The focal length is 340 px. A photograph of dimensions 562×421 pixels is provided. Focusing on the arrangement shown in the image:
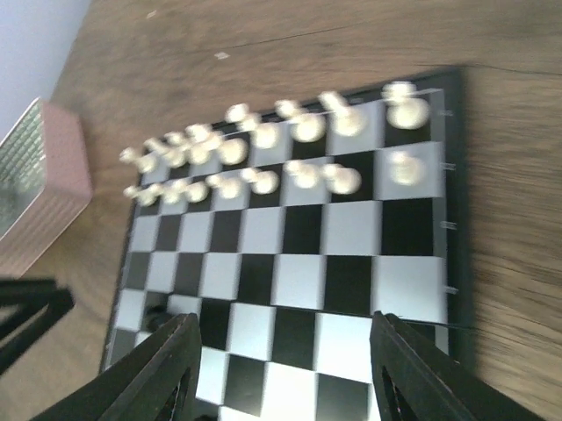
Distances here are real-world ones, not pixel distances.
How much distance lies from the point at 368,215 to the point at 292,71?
0.150 metres

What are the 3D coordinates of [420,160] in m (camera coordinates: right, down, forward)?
(0.077, -0.027, 0.187)

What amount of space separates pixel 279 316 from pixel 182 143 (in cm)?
14.9

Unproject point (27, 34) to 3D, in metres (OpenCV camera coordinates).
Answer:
(-0.425, -0.297, 0.573)

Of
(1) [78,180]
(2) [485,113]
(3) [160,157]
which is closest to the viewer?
(2) [485,113]

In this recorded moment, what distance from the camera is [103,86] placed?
0.464 meters

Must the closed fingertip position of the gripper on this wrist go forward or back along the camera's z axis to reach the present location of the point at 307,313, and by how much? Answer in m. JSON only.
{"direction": "forward", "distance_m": 0.104}

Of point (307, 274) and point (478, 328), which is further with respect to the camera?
point (307, 274)

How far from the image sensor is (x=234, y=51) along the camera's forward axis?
1.079 feet

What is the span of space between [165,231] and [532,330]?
251 millimetres

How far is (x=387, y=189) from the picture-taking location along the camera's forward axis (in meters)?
0.193

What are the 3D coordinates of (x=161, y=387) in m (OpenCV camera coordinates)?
(-0.025, 0.037, 0.072)

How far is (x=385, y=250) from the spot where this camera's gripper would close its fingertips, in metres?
0.106

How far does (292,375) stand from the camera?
194 millimetres

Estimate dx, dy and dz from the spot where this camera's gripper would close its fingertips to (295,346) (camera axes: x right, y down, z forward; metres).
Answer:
(0.008, 0.045, 0.103)

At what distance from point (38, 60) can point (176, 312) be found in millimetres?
586

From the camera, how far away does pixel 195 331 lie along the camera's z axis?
0.093 m

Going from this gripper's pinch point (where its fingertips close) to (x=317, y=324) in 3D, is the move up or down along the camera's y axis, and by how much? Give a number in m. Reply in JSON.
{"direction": "down", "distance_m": 0.030}

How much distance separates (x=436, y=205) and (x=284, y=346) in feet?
0.384

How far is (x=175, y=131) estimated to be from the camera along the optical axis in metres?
0.346

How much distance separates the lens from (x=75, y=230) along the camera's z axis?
1.322ft

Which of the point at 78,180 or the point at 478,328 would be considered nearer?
the point at 478,328

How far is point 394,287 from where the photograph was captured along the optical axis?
0.177m

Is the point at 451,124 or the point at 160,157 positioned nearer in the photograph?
the point at 451,124

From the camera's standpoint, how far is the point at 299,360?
194mm

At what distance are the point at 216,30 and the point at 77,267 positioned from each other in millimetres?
298

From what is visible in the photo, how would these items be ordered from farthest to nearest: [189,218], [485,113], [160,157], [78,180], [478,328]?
[78,180], [160,157], [189,218], [485,113], [478,328]
